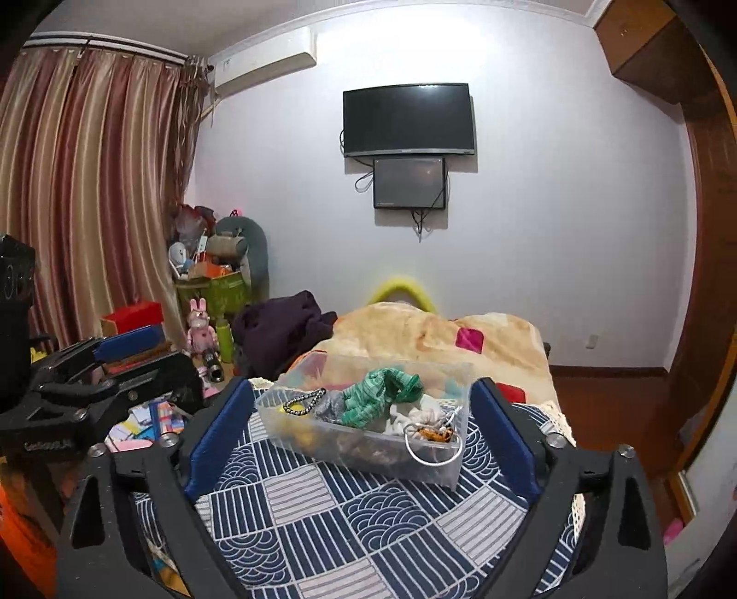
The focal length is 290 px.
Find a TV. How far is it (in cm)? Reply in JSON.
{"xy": [428, 117], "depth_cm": 125.8}
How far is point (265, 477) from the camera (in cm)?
29.4
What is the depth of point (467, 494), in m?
0.241
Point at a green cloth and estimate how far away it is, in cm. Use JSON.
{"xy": [382, 387], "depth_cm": 28.7}
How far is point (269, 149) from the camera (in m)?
1.641
